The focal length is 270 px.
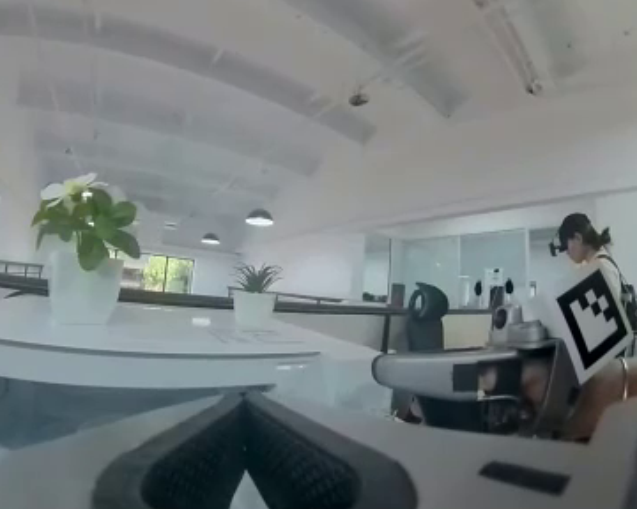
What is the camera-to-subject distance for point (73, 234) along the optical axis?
16.2cm

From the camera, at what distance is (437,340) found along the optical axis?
4.161 ft

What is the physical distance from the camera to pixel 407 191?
12.370ft

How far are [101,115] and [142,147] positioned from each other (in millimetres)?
876

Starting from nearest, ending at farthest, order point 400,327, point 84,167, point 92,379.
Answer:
point 92,379, point 400,327, point 84,167

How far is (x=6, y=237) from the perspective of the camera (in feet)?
8.143

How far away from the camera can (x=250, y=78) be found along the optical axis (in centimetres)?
294.9

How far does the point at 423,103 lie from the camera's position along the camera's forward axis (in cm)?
329.9

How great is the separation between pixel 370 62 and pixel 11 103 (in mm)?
4863

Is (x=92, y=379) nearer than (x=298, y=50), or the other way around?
(x=92, y=379)

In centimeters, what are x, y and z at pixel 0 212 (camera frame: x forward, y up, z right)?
(233.4, 72.4, -501.2)

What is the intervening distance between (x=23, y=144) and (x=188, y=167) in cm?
300.7

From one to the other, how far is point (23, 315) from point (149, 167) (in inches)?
196.97

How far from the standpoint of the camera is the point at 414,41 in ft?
7.841

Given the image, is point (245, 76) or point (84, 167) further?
point (84, 167)

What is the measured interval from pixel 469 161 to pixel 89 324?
3829 mm

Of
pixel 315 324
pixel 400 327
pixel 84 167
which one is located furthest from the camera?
pixel 84 167

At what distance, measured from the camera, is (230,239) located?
5.693 meters

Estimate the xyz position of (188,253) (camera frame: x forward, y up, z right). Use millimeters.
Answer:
(5310, 20, -2794)

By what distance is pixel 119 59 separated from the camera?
213.9 cm

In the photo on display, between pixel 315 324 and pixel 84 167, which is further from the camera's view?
pixel 84 167

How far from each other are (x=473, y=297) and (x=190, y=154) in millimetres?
5309

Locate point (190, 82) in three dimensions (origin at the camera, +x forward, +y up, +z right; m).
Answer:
(2.792, 2.264, -1.514)
